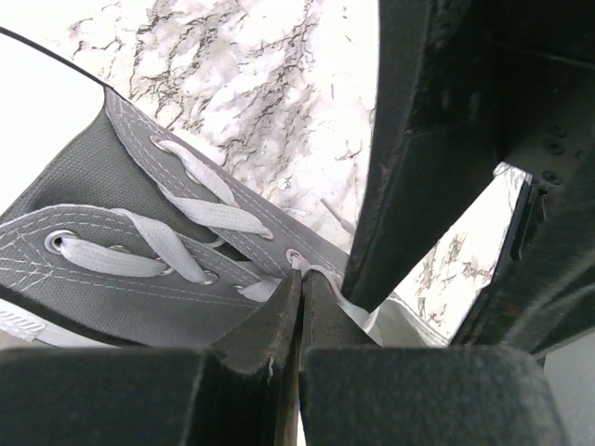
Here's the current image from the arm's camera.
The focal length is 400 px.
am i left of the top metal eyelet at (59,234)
no
